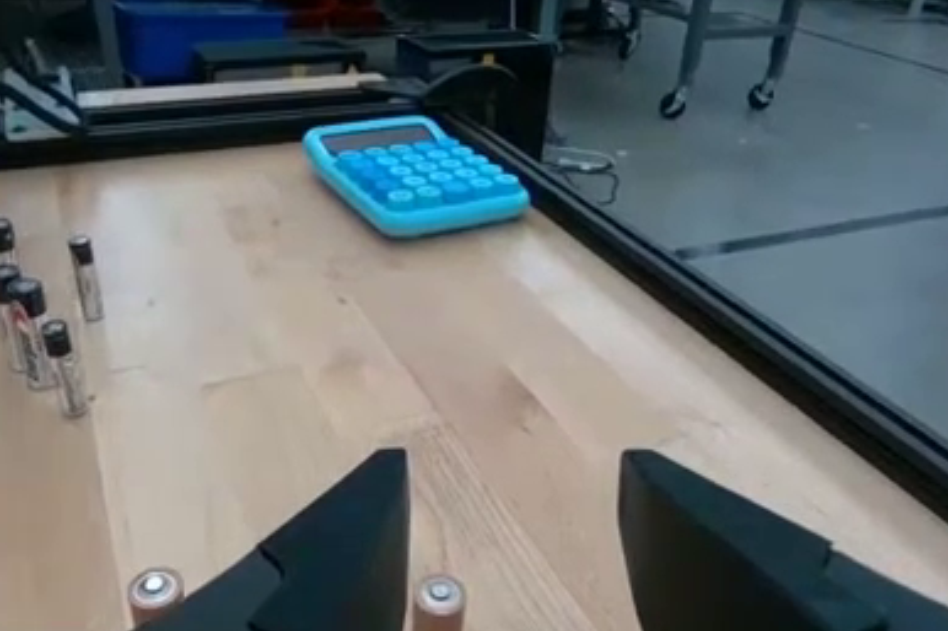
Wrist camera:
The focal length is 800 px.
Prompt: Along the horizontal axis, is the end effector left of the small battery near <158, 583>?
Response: No.

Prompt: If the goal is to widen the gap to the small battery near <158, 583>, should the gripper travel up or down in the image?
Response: Up.

